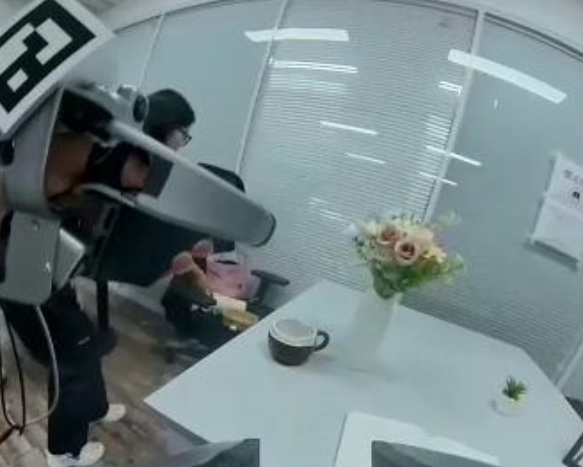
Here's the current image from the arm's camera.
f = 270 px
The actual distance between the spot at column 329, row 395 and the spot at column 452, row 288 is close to 108.7 centimeters.
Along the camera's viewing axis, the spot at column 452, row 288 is 119.7 centimeters out.
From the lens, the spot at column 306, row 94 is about 145.8 centimeters away.
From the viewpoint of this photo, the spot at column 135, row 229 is 16.1 centimeters away.
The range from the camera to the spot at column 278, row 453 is 26.4 centimeters.
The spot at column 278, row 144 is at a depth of 152.9 centimeters.
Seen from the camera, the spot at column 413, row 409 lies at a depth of 39.6 centimeters.
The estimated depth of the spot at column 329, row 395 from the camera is 40.6 centimeters.
